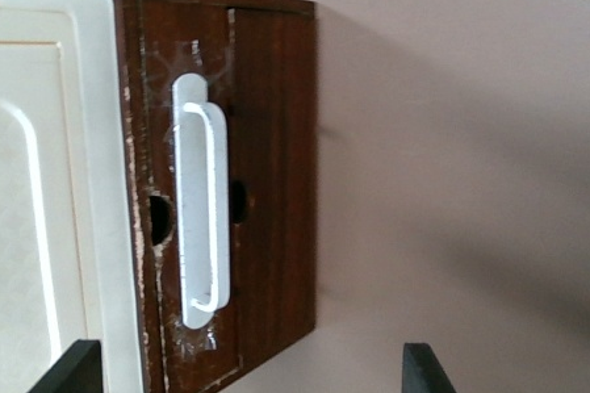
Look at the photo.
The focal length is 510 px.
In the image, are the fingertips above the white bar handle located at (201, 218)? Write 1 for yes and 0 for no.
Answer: 0
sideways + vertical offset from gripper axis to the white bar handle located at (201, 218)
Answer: 5.5 cm to the left / 3.4 cm down
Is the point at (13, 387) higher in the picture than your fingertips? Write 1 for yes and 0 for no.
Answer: 0
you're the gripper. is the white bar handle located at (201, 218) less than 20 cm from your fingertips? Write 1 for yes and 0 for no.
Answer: 0
